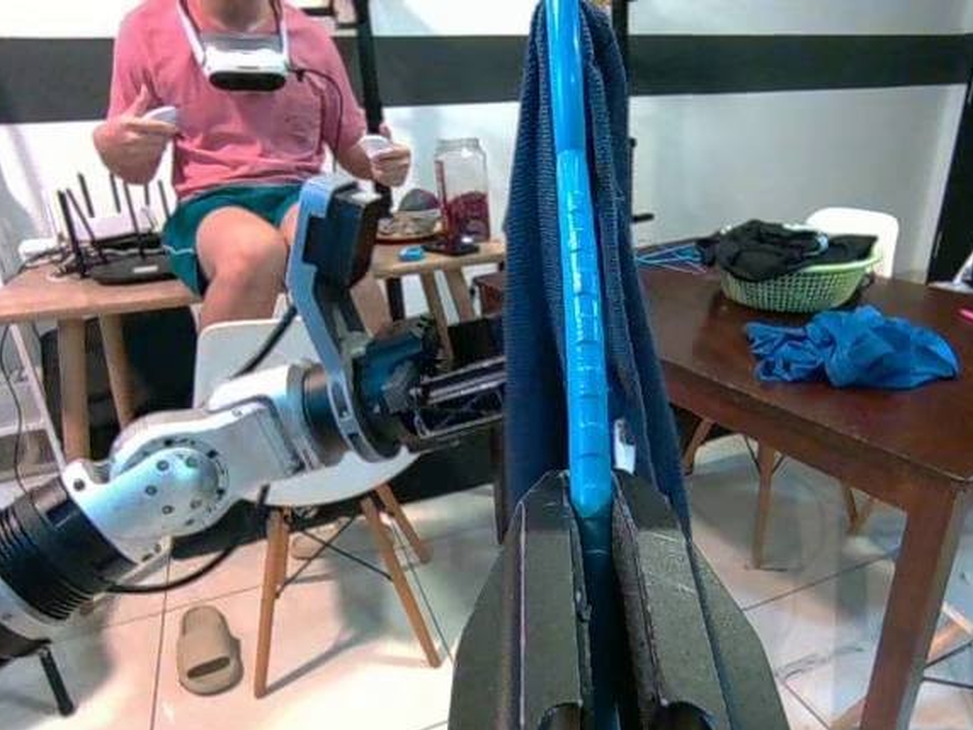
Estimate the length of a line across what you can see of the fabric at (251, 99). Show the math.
Real span: about 43.2 cm
Edge pixels: (111, 99), (354, 99)
Span in the image = 354 - 111 = 243 px
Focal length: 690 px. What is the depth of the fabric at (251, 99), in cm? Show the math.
Distance from the camera = focal length * real span / span in the image = 690 * 43.2 / 243 = 122.7 cm
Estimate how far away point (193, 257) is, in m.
1.21
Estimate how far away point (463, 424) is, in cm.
30.1
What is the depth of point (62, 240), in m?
1.58
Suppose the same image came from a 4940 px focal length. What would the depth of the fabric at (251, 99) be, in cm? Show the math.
Distance from the camera = focal length * real span / span in the image = 4940 * 43.2 / 243 = 878.2 cm
